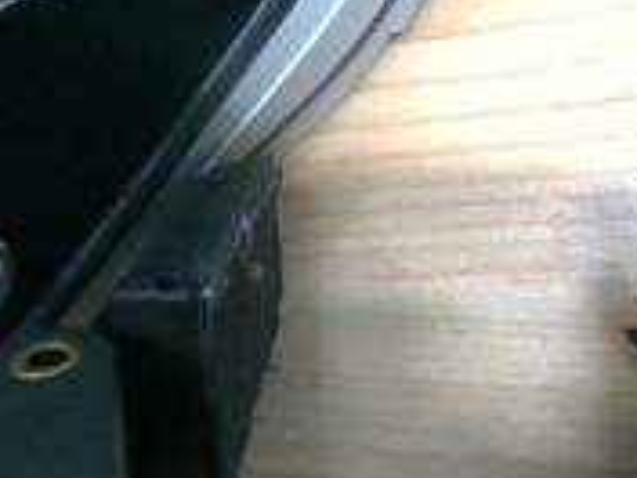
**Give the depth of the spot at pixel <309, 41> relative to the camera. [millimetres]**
100

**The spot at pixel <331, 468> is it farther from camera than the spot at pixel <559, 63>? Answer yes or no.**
No

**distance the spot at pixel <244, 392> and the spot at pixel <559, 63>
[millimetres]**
81

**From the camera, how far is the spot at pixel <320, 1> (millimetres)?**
99

